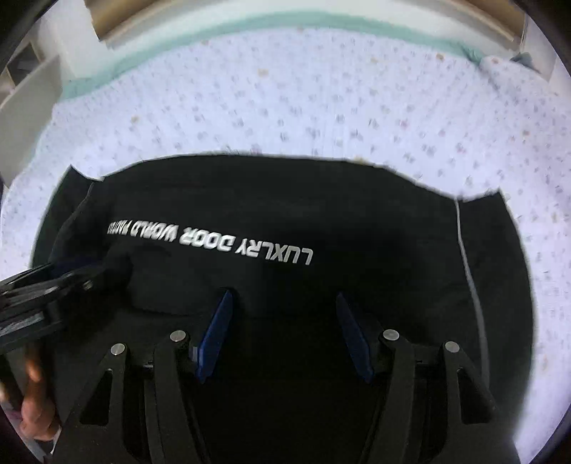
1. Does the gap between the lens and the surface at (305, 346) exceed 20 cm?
No.
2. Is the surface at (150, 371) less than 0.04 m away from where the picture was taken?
No.
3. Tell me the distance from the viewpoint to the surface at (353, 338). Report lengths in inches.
The depth is 3.3 in.
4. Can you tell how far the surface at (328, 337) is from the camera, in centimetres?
The surface at (328, 337) sits about 10.8 cm away.
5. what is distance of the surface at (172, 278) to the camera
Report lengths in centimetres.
The camera is 13.4 cm from the surface at (172, 278).
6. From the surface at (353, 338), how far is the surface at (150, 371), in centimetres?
The distance is about 8.3 cm.
